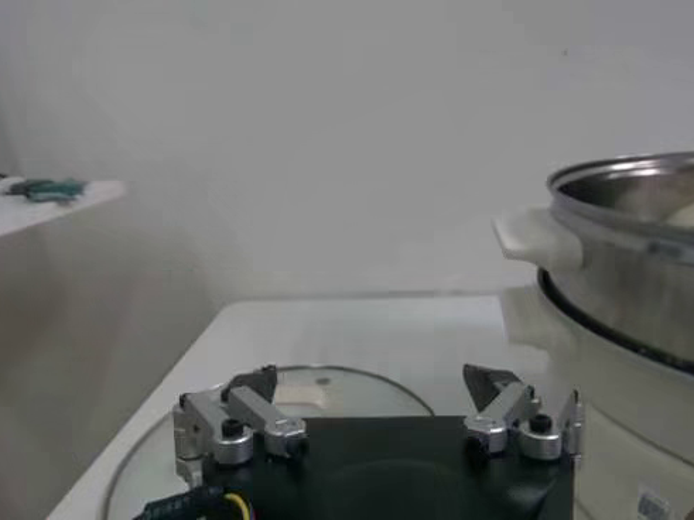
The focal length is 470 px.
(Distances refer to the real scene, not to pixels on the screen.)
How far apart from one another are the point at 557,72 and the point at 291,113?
346 mm

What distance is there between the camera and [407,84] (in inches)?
23.87

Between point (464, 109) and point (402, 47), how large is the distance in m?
0.113

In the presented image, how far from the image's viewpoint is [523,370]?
1.628 feet

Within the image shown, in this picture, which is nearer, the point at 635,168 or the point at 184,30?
the point at 635,168

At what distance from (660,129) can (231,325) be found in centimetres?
62.5

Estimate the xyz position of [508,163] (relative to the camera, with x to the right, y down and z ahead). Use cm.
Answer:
(21.8, -13.1, 62.8)

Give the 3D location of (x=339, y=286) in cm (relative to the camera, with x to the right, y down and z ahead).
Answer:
(-1.1, 4.0, 71.2)

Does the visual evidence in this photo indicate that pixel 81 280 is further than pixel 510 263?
Yes

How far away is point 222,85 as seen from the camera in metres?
0.629

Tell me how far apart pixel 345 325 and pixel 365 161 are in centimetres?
22.7

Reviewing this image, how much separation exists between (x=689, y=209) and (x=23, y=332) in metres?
0.947

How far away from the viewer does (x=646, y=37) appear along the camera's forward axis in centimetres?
56.0

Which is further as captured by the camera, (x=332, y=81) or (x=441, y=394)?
(x=332, y=81)

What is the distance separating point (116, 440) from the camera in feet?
1.434

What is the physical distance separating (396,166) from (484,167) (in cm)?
11.9

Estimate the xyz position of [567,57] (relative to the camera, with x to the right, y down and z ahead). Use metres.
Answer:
(0.275, -0.252, 0.576)

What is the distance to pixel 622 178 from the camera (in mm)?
396

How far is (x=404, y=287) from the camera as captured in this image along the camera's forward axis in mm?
703

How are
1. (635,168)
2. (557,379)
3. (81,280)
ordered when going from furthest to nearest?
(81,280)
(635,168)
(557,379)

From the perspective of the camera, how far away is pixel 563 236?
0.930 feet

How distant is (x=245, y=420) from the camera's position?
0.572ft

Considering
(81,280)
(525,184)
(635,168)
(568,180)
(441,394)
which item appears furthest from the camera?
(81,280)
